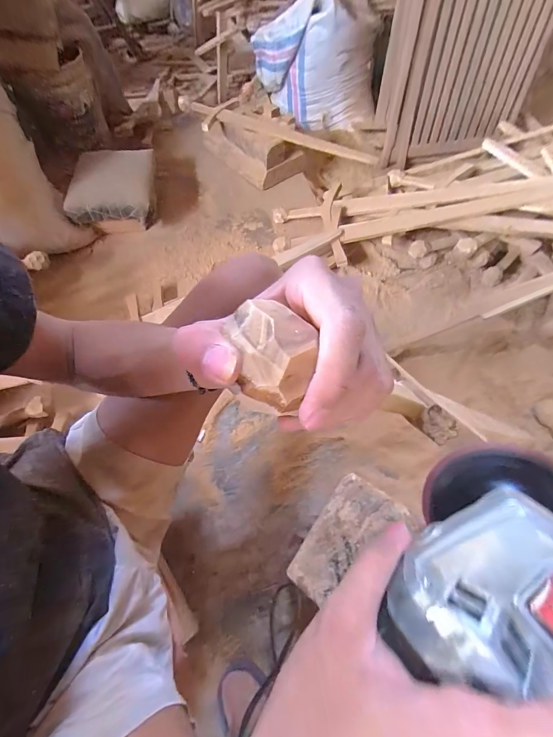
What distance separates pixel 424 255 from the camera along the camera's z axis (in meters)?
1.03

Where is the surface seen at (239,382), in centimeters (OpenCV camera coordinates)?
(-1.7, 0.6, 13.5)

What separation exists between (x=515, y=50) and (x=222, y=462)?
1720 millimetres

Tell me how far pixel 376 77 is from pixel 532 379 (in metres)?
1.52

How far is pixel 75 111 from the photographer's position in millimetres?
1304

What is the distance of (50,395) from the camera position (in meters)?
0.79

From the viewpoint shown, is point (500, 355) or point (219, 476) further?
point (500, 355)

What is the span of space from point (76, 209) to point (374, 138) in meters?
1.31

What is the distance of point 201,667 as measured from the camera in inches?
22.60

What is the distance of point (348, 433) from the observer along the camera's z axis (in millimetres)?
798

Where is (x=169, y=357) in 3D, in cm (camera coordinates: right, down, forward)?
(-9.5, -0.9, 26.9)

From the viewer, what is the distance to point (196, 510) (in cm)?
72.6

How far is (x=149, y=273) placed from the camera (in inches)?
43.26

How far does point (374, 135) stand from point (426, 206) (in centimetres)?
70.4

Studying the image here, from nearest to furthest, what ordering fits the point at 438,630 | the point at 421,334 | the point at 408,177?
the point at 438,630 → the point at 421,334 → the point at 408,177

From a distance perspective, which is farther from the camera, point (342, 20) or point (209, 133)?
point (209, 133)

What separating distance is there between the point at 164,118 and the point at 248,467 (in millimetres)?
1870

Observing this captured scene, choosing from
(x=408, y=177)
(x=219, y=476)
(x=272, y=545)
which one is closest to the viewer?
(x=272, y=545)

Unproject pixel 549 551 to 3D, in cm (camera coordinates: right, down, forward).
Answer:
(12.4, 8.3, 14.7)

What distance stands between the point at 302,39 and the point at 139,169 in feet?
2.80

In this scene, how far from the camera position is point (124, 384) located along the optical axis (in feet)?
1.02

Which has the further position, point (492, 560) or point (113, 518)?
point (113, 518)

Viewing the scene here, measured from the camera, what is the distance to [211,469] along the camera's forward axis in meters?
0.76
